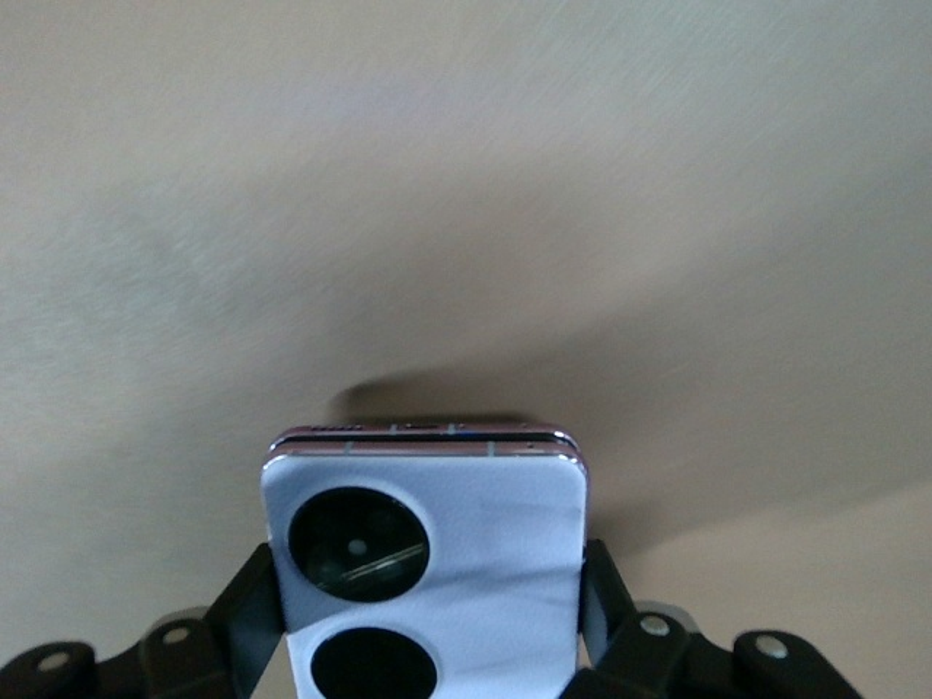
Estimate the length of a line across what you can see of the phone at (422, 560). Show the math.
True size: about 7.2 cm
Edges: (274, 560), (581, 560)
Size in the image = 581 - 274 = 307 px
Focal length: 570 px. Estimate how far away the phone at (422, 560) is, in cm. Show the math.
Depth = focal length * true size / size in the image = 570 * 7.2 / 307 = 13.4 cm
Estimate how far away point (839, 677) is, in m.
0.092
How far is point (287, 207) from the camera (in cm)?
13.5
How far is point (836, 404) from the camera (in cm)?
14.5
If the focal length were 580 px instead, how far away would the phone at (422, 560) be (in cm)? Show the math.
Depth = focal length * true size / size in the image = 580 * 7.2 / 307 = 13.6 cm
